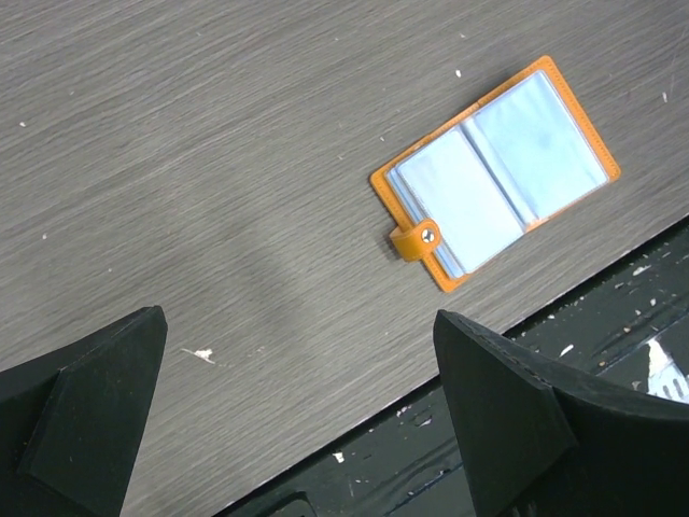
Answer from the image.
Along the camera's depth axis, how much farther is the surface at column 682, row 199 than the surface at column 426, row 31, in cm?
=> 5.8
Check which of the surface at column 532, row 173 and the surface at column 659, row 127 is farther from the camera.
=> surface at column 659, row 127
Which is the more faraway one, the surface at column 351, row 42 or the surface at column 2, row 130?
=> surface at column 351, row 42
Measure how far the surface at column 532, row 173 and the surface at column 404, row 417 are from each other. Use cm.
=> 19.9
